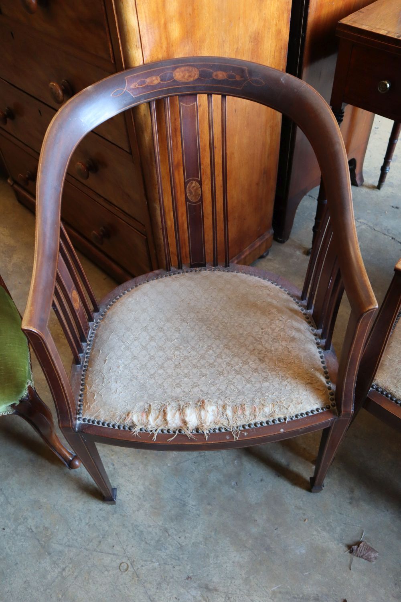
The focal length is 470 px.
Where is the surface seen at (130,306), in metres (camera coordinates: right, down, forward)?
(-0.16, 0.01, 1.09)

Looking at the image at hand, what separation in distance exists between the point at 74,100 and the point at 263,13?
1.87 ft

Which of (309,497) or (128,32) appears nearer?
(128,32)

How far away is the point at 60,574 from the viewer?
3.71 feet

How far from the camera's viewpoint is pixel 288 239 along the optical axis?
1.89 m

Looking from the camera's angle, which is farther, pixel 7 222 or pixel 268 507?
pixel 7 222

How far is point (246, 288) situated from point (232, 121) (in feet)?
1.57

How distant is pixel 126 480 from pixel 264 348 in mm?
595

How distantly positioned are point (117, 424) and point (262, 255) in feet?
3.47

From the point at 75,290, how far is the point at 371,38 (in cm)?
92

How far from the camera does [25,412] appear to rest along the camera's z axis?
43.8 inches

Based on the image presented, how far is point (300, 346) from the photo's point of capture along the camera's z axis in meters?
0.99

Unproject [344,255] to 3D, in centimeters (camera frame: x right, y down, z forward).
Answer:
(25, -8, 81)

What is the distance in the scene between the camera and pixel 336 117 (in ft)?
4.37

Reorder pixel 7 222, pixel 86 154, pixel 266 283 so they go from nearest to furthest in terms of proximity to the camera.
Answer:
pixel 266 283
pixel 86 154
pixel 7 222

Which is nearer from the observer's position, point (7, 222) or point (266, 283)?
point (266, 283)

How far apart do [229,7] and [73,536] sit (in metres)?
1.33

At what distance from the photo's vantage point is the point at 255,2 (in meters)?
1.11

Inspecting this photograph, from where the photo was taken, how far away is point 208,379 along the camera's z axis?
942 millimetres

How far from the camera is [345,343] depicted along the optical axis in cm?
85

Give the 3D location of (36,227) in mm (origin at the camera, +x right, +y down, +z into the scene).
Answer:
(-286, -129, 817)

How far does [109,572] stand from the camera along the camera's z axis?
1.13 metres

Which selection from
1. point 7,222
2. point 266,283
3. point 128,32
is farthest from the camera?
point 7,222
